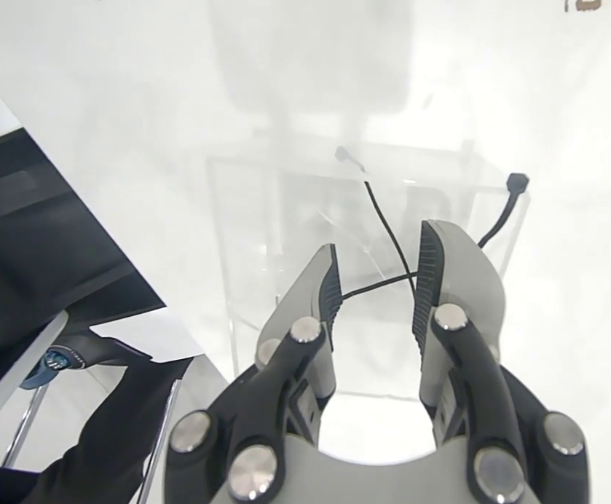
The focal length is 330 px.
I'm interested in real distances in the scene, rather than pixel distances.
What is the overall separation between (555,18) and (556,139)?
0.132 feet

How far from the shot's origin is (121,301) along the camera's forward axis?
640 millimetres

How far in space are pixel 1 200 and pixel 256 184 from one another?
0.54 meters

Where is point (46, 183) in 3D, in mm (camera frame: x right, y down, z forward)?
(-353, -100, 560)

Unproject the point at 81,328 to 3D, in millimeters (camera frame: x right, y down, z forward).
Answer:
(-378, 133, 686)

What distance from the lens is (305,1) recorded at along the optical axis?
10.9 centimetres

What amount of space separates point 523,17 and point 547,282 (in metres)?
0.11

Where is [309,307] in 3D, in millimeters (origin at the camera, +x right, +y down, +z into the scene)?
(2, 16, 96)

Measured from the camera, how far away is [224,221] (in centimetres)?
15.8

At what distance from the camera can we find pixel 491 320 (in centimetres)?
7.7

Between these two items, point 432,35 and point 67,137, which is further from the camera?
point 67,137

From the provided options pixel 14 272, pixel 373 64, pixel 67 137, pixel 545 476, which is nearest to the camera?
pixel 545 476

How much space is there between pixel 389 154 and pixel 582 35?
0.252ft

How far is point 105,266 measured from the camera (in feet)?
1.94

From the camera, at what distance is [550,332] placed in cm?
14.5

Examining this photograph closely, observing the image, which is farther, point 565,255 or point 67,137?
point 67,137

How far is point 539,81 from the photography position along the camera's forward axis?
9.9 cm

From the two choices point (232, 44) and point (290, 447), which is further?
point (232, 44)

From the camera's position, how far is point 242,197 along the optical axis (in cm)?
15.0

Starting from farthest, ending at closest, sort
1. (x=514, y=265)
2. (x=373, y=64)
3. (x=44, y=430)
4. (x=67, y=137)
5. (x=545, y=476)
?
(x=44, y=430) > (x=67, y=137) > (x=514, y=265) > (x=373, y=64) > (x=545, y=476)

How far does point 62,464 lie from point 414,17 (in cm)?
94.5

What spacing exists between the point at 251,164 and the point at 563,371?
19.3 centimetres

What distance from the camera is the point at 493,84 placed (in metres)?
0.10
